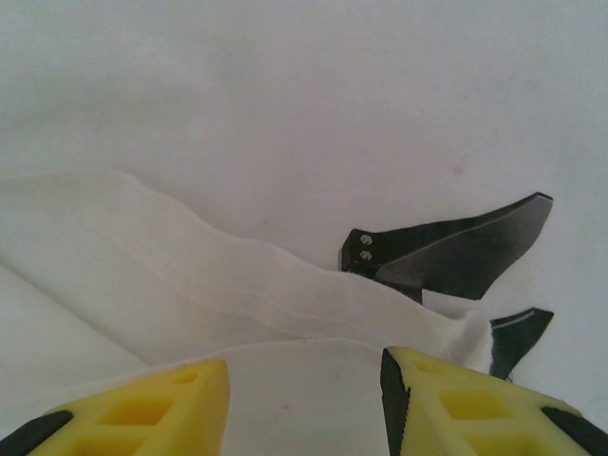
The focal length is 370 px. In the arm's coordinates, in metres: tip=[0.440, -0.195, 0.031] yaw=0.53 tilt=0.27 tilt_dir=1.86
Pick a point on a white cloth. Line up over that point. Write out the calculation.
White cloth: pixel (136, 287)
Spot straight below the gripper: (301, 340)
Error right in the image ≈ -0.045 m
Error up in the image ≈ 0.017 m
Image right, in the arm's axes = (cos(yaw), sin(yaw)) = (cos(0.53), sin(0.53)) = (0.863, 0.506)
Image up, in the arm's axes = (-sin(yaw), cos(yaw)) = (-0.506, 0.863)
Move = error right · image right + error up · image up = -0.045 · (0.863, 0.506) + 0.017 · (-0.506, 0.863) = (-0.047, -0.008) m
Goal = tip + move = (0.440, -0.195) + (-0.047, -0.008) = (0.393, -0.203) m
Distance to move = √((-0.047)² + (-0.008)²) = 0.048 m
Lined up before moving (within 0.02 m)? 0.048 ≥ 0.02, so no
